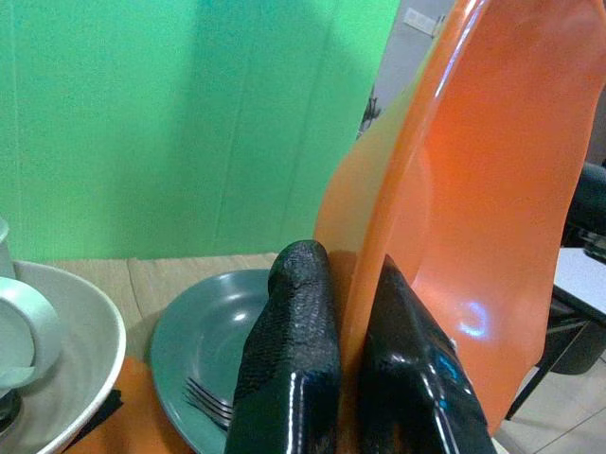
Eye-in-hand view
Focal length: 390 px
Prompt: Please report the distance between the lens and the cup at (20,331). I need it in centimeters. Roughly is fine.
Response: Roughly 18 centimeters.

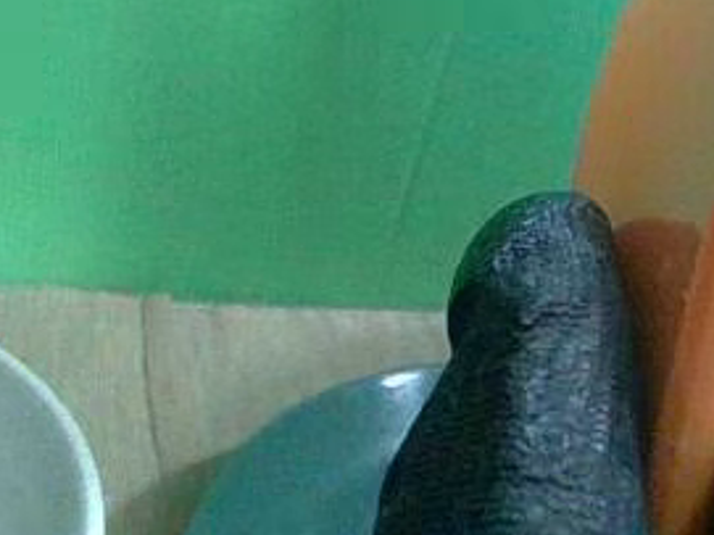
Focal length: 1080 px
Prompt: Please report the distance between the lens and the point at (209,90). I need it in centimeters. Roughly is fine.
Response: Roughly 39 centimeters.

